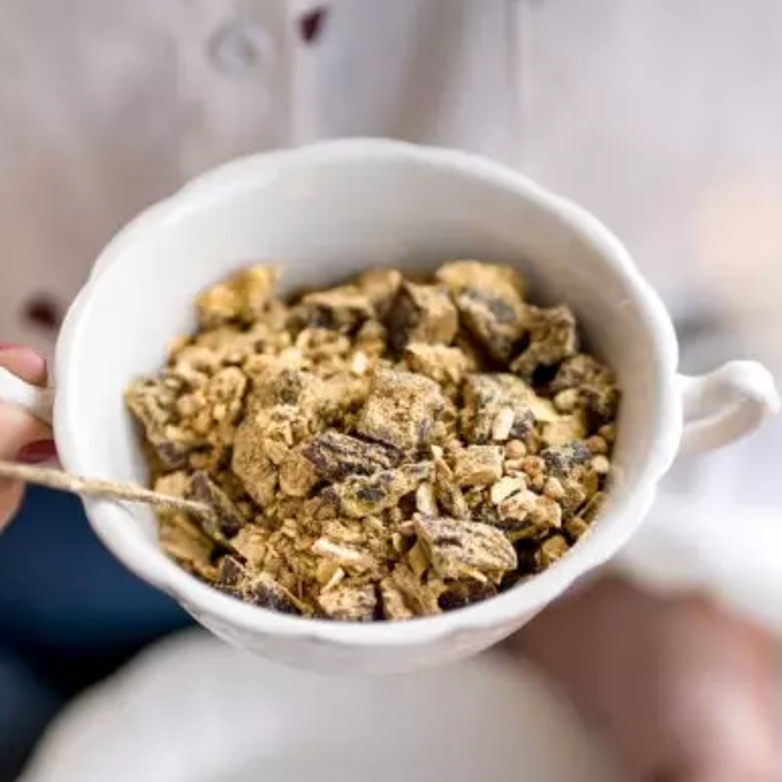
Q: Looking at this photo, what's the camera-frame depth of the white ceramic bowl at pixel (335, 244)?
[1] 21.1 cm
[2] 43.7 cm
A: 2
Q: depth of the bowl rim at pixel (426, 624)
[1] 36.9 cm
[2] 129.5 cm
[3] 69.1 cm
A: 1
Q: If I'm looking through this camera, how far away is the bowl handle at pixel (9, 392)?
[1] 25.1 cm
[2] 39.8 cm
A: 2
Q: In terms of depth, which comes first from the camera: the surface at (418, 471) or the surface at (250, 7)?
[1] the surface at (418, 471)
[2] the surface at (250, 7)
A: 1
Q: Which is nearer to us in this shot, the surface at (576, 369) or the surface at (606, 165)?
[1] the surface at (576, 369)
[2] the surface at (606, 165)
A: 1
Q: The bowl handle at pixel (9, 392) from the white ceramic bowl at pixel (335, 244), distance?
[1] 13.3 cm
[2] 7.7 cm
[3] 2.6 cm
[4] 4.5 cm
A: 2
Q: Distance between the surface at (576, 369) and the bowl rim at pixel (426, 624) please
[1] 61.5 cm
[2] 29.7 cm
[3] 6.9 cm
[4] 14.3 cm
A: 3
